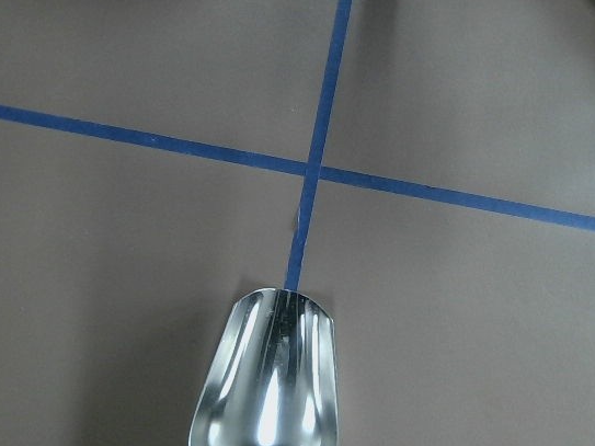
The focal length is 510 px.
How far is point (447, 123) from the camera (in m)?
0.375
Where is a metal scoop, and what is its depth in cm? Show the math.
Position in the image: (263, 434)
Opposite edges: (202, 393), (335, 393)
Apparent size = 335 - 202 = 133 px
Actual size ≈ 9.2 cm
Distance = focal length · actual size / apparent size = 510 · 9.2 / 133 = 35.3 cm
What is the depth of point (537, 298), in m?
0.375
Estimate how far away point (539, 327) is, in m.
0.375
